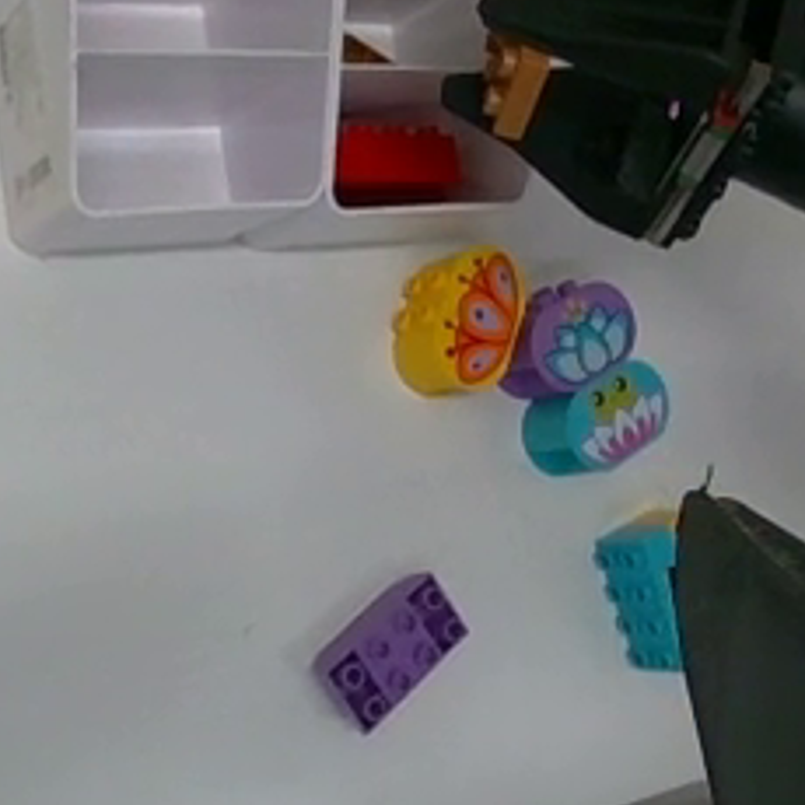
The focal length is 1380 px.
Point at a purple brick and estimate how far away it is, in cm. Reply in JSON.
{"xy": [400, 638], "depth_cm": 54.3}
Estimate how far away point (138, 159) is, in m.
0.527
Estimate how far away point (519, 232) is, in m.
0.629
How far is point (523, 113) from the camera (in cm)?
44.8
